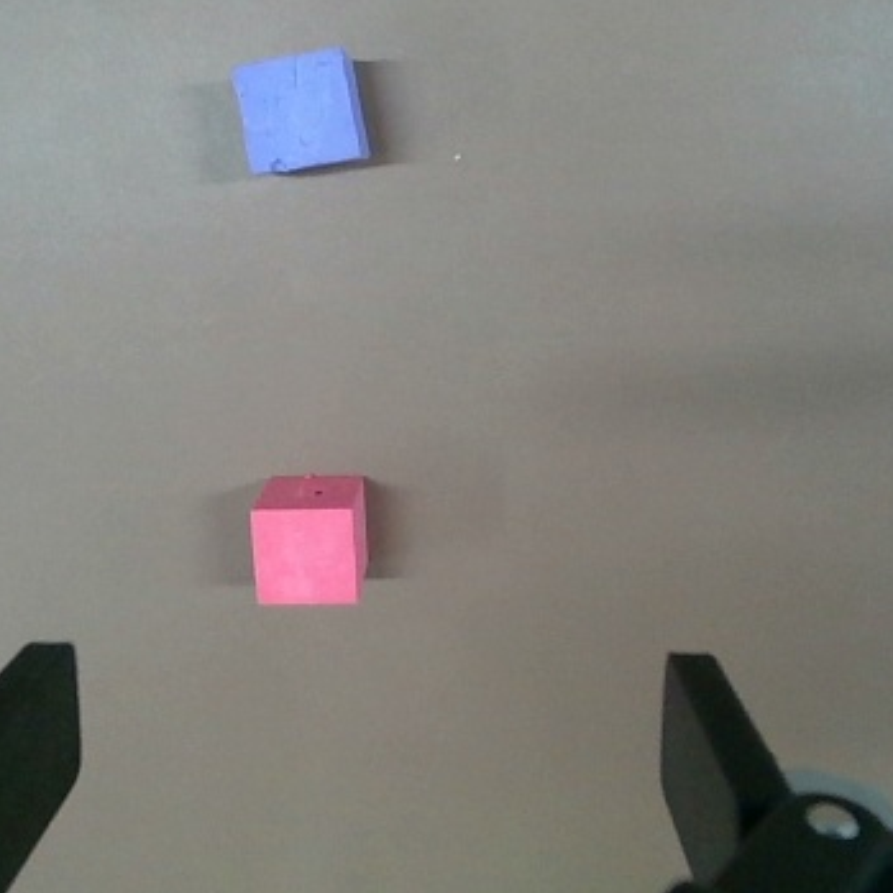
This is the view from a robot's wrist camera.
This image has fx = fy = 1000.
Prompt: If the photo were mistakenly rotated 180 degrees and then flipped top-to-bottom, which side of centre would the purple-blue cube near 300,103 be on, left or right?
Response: right

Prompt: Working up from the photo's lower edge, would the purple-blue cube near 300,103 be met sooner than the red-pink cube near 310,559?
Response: no

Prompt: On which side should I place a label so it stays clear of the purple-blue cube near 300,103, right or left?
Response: right

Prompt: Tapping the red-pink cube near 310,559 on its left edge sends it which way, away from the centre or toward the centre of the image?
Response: toward the centre

